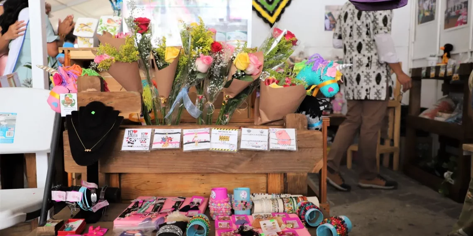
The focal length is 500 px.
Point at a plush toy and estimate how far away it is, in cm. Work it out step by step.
Location: (322, 75)
Endpoints: (294, 66), (337, 83)
Apparent size = sqrt((337 - 294)^2 + (83 - 66)^2) = 46 px
True size: about 17.5 cm
Distance from the camera = focal length * true size / apparent size = 500 * 17.5 / 46 = 190.2 cm
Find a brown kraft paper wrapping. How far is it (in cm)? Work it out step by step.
Location: (123, 68)
Endpoints: (104, 31), (136, 91)
Apparent size = sqrt((136 - 104)^2 + (91 - 31)^2) = 68 px
True size: about 24.5 cm
Distance from the camera = focal length * true size / apparent size = 500 * 24.5 / 68 = 180.1 cm
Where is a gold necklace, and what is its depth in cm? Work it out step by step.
Location: (97, 142)
Endpoints: (77, 137), (111, 130)
Apparent size = sqrt((111 - 77)^2 + (137 - 130)^2) = 35 px
True size: about 11.6 cm
Distance from the camera = focal length * true size / apparent size = 500 * 11.6 / 35 = 165.7 cm
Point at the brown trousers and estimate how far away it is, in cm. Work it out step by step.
Location: (368, 135)
Endpoints: (337, 171), (370, 100)
Apparent size = sqrt((370 - 337)^2 + (171 - 100)^2) = 78 px
True size: about 58.1 cm
Distance from the camera = focal length * true size / apparent size = 500 * 58.1 / 78 = 372.4 cm
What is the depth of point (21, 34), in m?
2.39
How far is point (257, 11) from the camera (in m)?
5.03
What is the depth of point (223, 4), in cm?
323.3
